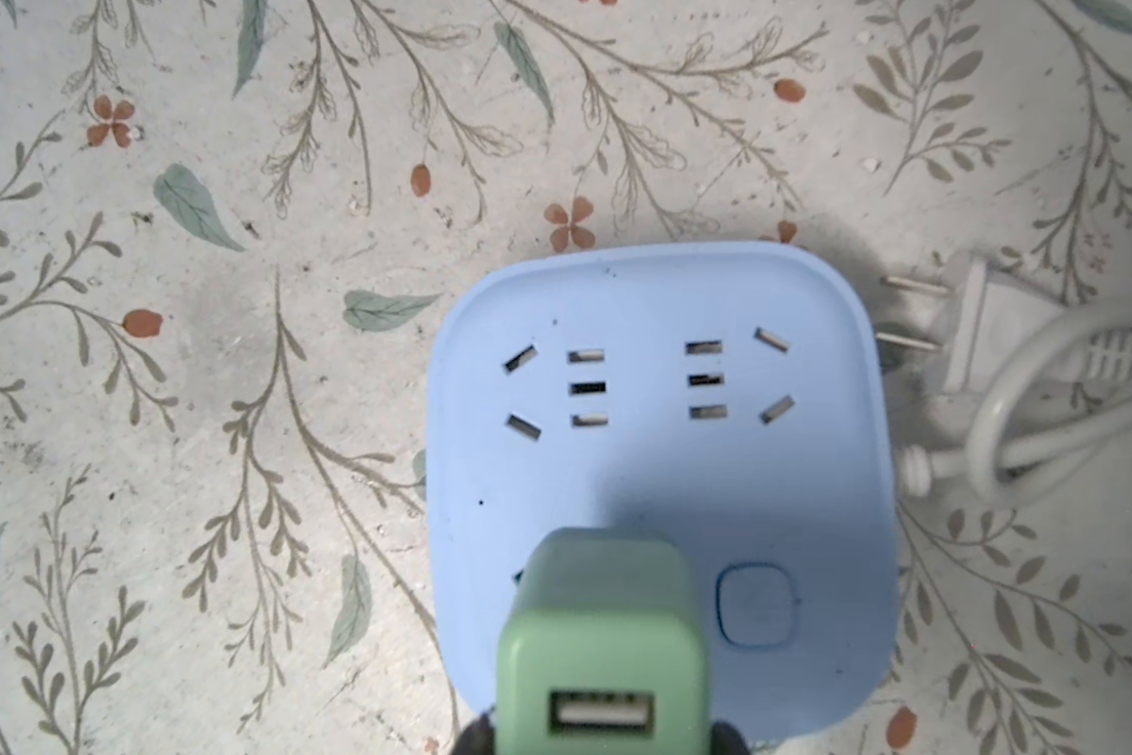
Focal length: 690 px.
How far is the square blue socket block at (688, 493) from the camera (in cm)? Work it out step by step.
Real span ≈ 9.7 cm
Endpoints: (429, 502), (892, 486)
Span in pixels = √((892 - 429)² + (502 - 486)²) = 463 px
Depth = focal length · real span / span in pixels = 690 · 9.7 / 463 = 14.5 cm
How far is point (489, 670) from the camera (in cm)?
14.6
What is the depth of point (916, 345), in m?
0.161
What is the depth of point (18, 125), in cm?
19.5
